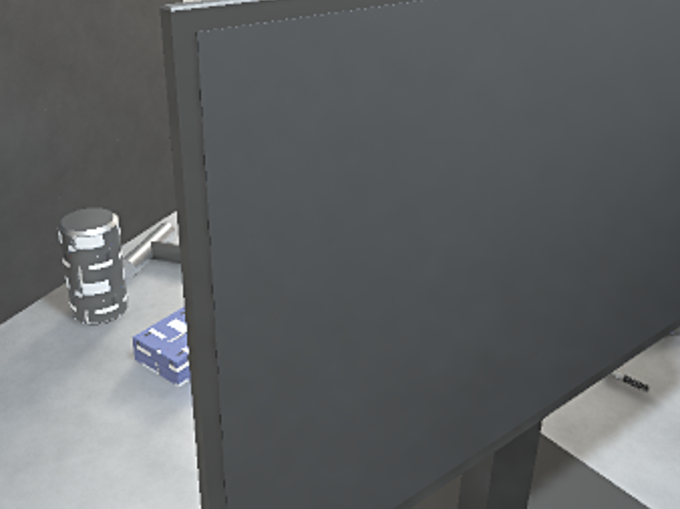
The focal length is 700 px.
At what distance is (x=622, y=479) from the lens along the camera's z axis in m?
0.637

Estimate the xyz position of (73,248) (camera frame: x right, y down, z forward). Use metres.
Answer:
(-0.293, -0.007, 0.751)

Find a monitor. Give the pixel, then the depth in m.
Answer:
(455, 268), 0.380 m

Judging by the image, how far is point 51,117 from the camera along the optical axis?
43.76 inches

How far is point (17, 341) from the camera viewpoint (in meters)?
0.772

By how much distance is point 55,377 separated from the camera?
0.722m

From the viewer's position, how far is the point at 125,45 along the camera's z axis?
1.231 meters

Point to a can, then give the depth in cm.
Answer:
[93,264], 76.2 cm

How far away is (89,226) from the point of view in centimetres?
75.4

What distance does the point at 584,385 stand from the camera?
1.794 feet

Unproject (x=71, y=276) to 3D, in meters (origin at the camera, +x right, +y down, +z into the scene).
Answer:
(-0.303, 0.025, 0.773)

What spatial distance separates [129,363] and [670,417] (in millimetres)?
540

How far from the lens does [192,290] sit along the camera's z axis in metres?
0.272
